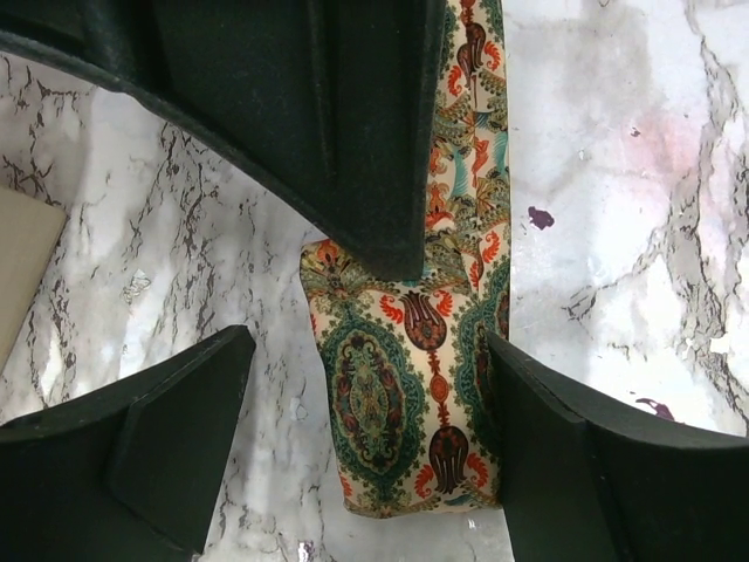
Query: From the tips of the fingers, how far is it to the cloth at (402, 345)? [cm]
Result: That's about 3.4 centimetres.
